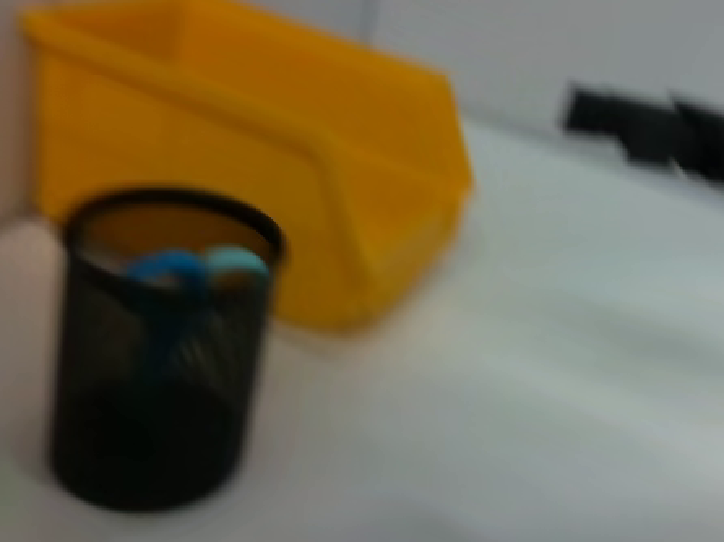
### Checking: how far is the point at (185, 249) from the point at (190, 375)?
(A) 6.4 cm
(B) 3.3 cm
A

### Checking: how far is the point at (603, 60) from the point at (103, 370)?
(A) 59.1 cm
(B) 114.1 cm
A

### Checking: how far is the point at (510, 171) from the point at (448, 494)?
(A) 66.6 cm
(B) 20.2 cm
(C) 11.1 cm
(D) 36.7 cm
D

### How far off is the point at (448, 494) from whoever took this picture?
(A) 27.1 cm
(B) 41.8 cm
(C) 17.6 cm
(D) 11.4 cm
B

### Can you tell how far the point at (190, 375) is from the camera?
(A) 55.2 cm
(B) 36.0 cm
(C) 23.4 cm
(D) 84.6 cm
B

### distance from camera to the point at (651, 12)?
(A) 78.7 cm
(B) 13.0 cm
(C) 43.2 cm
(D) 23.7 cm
A

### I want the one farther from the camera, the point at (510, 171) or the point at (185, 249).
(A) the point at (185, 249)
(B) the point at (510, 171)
B

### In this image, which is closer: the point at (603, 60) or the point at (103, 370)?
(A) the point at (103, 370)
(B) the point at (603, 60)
A

